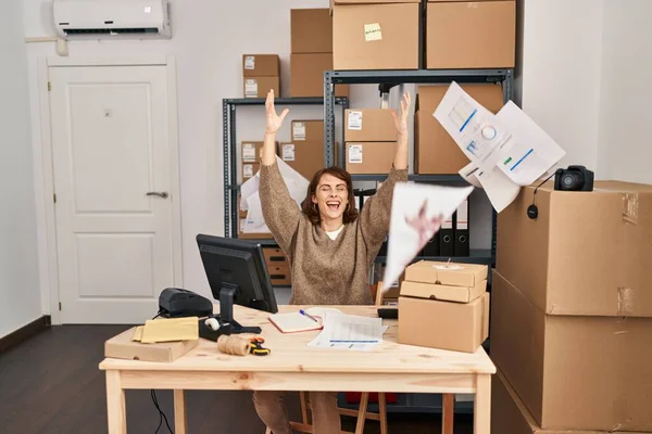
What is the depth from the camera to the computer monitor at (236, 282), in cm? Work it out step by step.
Edge pixels: (216, 236), (243, 332)
Real size across the line of sight ≈ 31.1 cm
Apparent size = √((243 - 216)² + (332 - 236)²) = 100 px
Focal length ≈ 580 px
Depth = focal length · real size / apparent size = 580 · 31.1 / 100 = 180.4 cm
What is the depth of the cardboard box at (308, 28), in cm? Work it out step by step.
Edge pixels: (311, 8), (311, 53)
Real size across the line of sight ≈ 30.6 cm
Apparent size = 53 - 8 = 45 px
Depth = focal length · real size / apparent size = 580 · 30.6 / 45 = 394.4 cm
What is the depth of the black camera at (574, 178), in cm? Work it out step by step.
Edge pixels: (554, 177), (593, 178)
Real size across the line of sight ≈ 12.5 cm
Apparent size = √((593 - 554)² + (178 - 177)²) = 39 px
Depth = focal length · real size / apparent size = 580 · 12.5 / 39 = 185.9 cm
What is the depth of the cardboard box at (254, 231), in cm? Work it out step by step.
Edge pixels: (237, 233), (273, 236)
Real size across the line of sight ≈ 24.9 cm
Apparent size = √((273 - 237)² + (236 - 233)²) = 36 px
Depth = focal length · real size / apparent size = 580 · 24.9 / 36 = 401.2 cm
